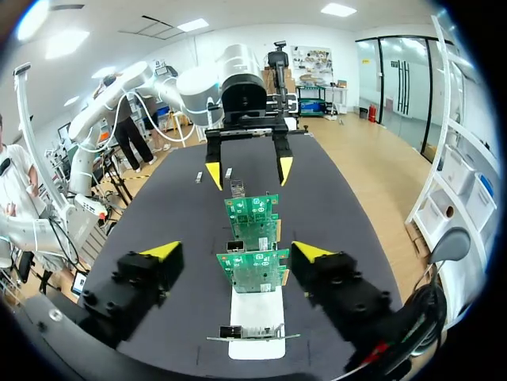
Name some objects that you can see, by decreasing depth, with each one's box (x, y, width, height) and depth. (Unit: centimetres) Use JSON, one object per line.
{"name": "white metal shelf", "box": [323, 87, 25, 27], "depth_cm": 336.0}
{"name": "white pegboard", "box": [290, 45, 44, 41], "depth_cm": 285.1}
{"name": "red fire extinguisher", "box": [368, 104, 8, 18], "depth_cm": 281.1}
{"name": "green circuit board", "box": [225, 194, 53, 58], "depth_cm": 22.0}
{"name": "green circuit board", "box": [217, 249, 73, 44], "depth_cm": 15.7}

